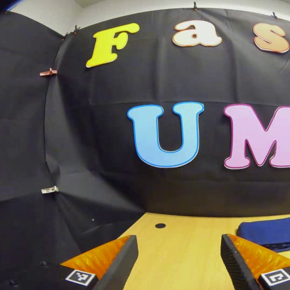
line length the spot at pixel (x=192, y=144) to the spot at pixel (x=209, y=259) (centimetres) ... 55.0
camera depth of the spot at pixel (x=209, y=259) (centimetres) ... 44.1
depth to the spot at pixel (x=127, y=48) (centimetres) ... 80.8
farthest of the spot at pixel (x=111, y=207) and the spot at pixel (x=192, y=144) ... spot at pixel (x=111, y=207)
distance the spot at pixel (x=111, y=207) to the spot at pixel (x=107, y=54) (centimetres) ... 97.5
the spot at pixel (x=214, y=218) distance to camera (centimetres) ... 74.7
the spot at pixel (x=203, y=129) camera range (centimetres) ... 73.1
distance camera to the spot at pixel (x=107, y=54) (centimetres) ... 81.8
